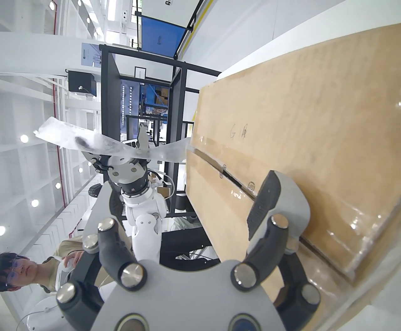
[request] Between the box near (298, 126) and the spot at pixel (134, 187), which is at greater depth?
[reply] the spot at pixel (134, 187)
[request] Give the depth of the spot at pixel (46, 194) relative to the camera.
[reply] 4255 mm
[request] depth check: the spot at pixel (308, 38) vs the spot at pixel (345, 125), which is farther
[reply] the spot at pixel (308, 38)
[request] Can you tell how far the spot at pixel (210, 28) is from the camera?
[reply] 1951 mm
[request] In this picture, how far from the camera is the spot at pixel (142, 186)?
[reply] 350 mm
